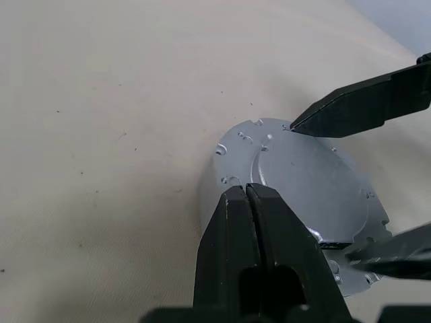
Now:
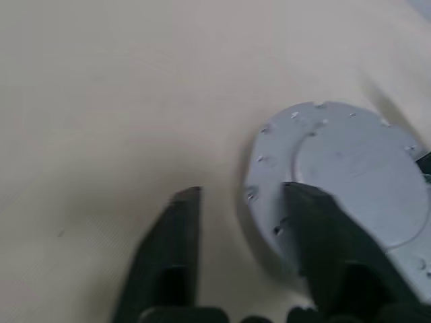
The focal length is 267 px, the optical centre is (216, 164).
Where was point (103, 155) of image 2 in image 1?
[78, 184]
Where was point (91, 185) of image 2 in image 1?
[67, 213]
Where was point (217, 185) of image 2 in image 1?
[187, 204]
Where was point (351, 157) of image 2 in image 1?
[308, 170]
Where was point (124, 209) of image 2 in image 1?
[98, 233]
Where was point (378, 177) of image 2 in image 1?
[334, 187]
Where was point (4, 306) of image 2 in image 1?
out of view
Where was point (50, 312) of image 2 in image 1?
out of view
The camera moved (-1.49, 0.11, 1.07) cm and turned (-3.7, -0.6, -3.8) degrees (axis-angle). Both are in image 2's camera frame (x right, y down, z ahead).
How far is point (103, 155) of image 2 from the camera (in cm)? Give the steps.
Match in image 1: (78, 184)
Lens distortion: small
Corrected for the turn = (78, 184) rotated by (3.7, 0.6, 3.8) degrees = (81, 158)
Disparity in x = 81 - 103 = -22 px
Pixels from centre = 81 - 216 = -135 px
Depth = (focal length * move right - pixels from centre * move ahead) / disparity = (267 * (-1.49) - (-135) * 1.07) / (-22) = (-397.83 - (-144.45)) / (-22) = -253.38 / (-22) = 11.5 cm
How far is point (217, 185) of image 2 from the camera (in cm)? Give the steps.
Match in image 1: (187, 204)
Lens distortion: small
Corrected for the turn = (187, 204) rotated by (3.7, 0.6, 3.8) degrees = (188, 185)
Disparity in x = 188 - 217 = -29 px
Pixels from centre = 188 - 216 = -28 px
Depth = (focal length * move right - pixels from centre * move ahead) / disparity = (267 * (-1.49) - (-28) * 1.07) / (-29) = (-397.83 - (-29.96)) / (-29) = -367.87 / (-29) = 12.7 cm
